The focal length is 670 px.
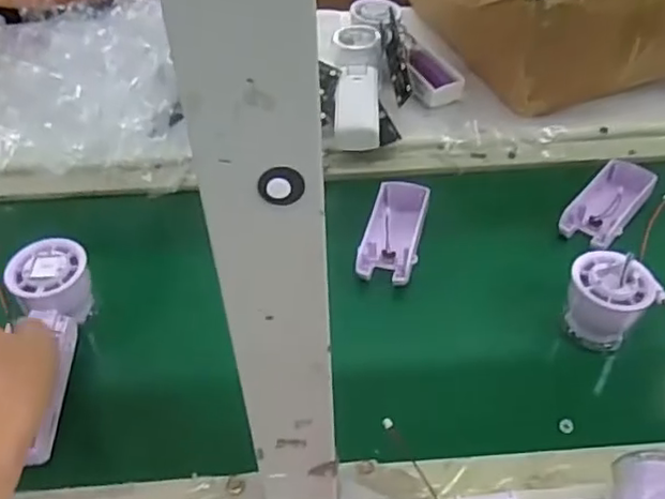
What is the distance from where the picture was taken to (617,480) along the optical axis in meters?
0.385

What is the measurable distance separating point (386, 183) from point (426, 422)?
21.5 centimetres

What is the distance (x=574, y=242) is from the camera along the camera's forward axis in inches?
23.37

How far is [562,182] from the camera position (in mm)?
652

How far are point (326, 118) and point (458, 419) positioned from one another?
31.6 centimetres

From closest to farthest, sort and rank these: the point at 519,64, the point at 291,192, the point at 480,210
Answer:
the point at 291,192 → the point at 480,210 → the point at 519,64

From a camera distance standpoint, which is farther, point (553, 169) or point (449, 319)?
point (553, 169)

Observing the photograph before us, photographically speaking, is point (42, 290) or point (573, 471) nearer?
point (573, 471)

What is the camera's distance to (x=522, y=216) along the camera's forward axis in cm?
61.3

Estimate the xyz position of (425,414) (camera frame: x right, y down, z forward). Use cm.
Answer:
(7.8, 13.8, 55.8)

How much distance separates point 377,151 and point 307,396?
0.388 m

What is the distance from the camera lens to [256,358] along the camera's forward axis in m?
0.284

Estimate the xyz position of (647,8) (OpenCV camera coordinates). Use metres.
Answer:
(0.308, -0.236, 0.652)

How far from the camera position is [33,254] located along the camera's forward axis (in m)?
0.509

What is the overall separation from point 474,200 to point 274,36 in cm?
46.4

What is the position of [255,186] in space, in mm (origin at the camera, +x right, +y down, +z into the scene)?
(-25, -20, 217)

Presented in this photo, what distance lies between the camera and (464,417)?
1.824ft

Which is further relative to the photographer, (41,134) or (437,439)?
(41,134)

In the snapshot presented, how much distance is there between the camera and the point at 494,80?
71.6cm

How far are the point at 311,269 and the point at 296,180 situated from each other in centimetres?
4.2

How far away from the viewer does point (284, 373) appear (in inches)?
11.56

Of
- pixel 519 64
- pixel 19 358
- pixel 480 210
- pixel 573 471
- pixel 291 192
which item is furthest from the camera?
pixel 519 64

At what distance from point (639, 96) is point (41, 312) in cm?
62.6
